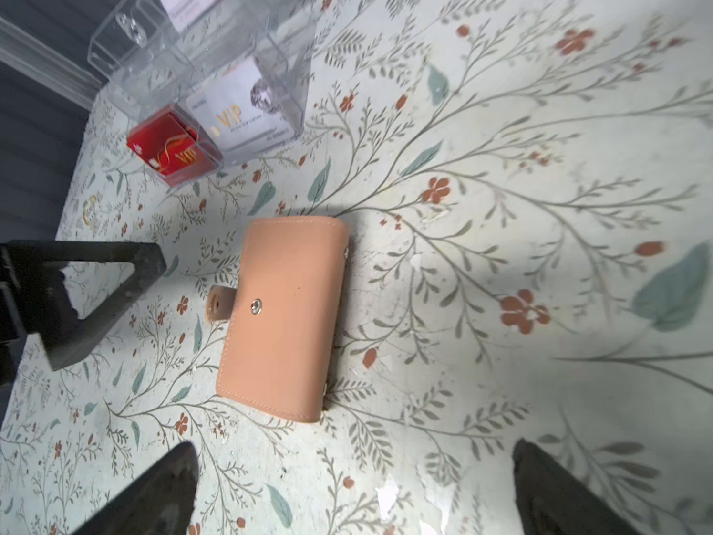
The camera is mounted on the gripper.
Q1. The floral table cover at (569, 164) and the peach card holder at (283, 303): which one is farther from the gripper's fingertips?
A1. the floral table cover

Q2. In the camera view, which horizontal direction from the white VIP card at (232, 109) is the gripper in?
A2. right

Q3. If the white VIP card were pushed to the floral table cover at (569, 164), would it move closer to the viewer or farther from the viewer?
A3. closer

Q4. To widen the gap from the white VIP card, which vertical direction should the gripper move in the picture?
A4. down

